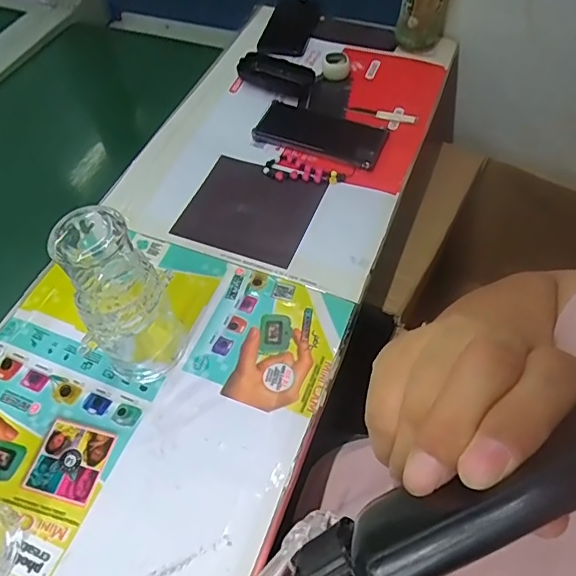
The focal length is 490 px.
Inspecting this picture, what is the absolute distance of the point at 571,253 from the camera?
0.871 m

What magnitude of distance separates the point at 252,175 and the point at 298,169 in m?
0.057

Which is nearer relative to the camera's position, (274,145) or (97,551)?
(97,551)

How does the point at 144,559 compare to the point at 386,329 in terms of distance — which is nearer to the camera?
the point at 144,559

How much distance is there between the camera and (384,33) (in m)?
0.774

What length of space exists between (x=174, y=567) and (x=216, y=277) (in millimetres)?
274

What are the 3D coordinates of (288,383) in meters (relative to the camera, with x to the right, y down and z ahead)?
(0.001, 0.089, 0.462)

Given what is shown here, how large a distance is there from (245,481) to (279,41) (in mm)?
751

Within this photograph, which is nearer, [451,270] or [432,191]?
[432,191]

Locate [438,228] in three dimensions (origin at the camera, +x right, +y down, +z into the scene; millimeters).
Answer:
(226, -89, 742)

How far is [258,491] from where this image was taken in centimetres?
40.9

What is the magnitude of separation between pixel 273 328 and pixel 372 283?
0.202 meters

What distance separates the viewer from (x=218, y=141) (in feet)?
2.111

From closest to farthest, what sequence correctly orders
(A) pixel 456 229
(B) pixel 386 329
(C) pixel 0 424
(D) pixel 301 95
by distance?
(C) pixel 0 424 < (B) pixel 386 329 < (D) pixel 301 95 < (A) pixel 456 229

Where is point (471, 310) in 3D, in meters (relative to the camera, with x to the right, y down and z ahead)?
(0.131, 0.016, 0.352)

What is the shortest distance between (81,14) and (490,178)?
0.760m

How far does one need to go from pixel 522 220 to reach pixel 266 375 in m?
0.585

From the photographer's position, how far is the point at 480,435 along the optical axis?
143 millimetres

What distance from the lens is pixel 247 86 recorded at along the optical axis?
70.3 centimetres

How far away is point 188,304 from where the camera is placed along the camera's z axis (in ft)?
1.707

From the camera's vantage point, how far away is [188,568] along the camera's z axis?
1.251 feet

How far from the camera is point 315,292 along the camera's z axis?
513 millimetres

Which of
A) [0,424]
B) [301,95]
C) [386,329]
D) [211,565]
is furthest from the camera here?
[301,95]
